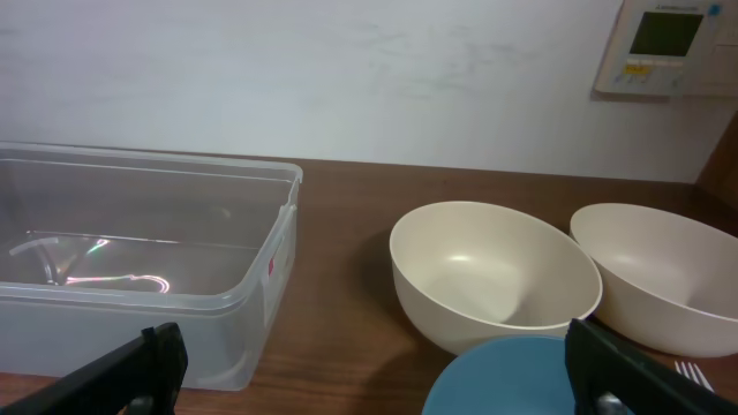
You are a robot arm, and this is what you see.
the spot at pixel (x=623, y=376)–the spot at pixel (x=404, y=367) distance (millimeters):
230
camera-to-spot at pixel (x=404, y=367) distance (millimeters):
285
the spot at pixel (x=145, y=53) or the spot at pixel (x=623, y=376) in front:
spot at pixel (x=623, y=376)
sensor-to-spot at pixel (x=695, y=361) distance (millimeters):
305
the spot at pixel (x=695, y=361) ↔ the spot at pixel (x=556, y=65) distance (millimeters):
421
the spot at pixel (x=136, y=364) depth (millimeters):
76
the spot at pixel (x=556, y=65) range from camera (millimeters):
555
